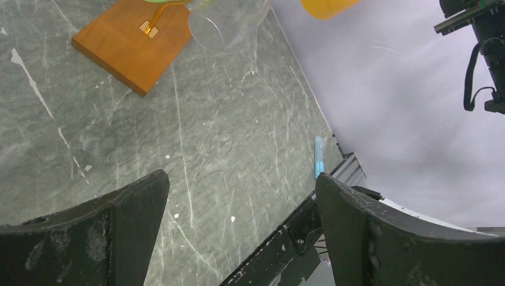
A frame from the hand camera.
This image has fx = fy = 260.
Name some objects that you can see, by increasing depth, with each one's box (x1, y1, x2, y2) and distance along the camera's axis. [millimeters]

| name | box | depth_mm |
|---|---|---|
| clear plastic cup | [188, 0, 270, 52] | 279 |
| brown wooden board | [72, 0, 191, 97] | 389 |
| light blue marker | [314, 136, 325, 179] | 645 |

